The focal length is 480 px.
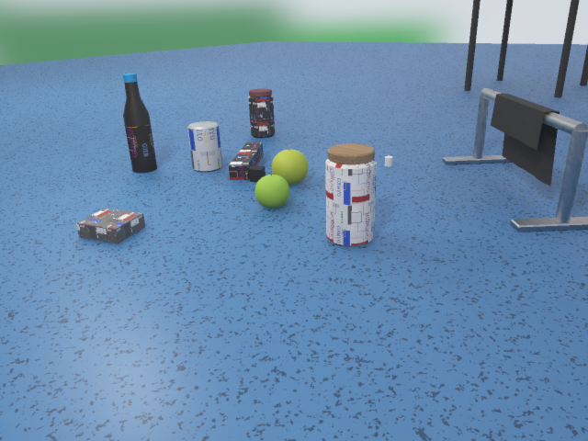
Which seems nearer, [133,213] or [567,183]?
[567,183]

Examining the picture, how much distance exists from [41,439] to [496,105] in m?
0.977

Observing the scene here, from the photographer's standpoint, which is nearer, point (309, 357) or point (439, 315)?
point (309, 357)

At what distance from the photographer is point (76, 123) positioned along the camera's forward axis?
1785mm

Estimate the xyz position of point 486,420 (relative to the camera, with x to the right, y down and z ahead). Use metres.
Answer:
(0.175, 0.182, 0.437)

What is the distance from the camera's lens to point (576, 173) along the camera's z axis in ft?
2.494

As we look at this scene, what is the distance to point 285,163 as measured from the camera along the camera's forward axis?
101.6 cm

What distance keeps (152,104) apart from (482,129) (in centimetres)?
150.0

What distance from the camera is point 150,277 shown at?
2.293 feet

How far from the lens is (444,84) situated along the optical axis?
93.09 inches

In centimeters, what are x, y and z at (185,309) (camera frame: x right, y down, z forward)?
(-14.1, 11.5, 62.1)

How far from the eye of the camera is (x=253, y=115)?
144.5cm

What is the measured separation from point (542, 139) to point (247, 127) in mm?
974

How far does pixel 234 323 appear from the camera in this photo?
23.12 inches

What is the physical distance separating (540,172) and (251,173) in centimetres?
58.7

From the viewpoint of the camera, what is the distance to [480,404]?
17.88 inches

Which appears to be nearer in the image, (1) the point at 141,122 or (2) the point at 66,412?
(2) the point at 66,412
